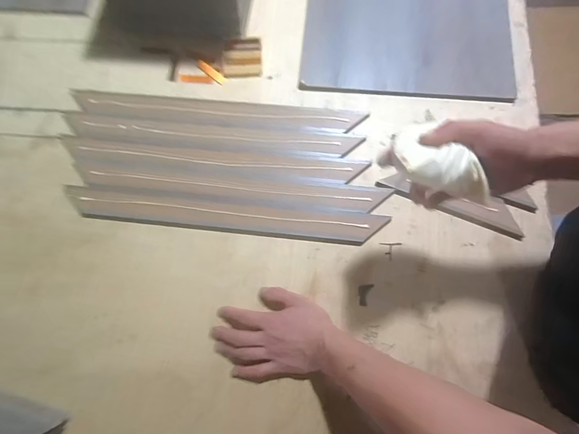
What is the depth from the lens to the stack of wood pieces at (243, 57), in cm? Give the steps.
Opposite edges: (220, 58), (262, 58)
Physical span across the view ≈ 7.4 cm
Span in the image = 262 - 220 = 42 px
Focal length ≈ 340 px
Depth = focal length * physical span / span in the image = 340 * 7.4 / 42 = 59.9 cm
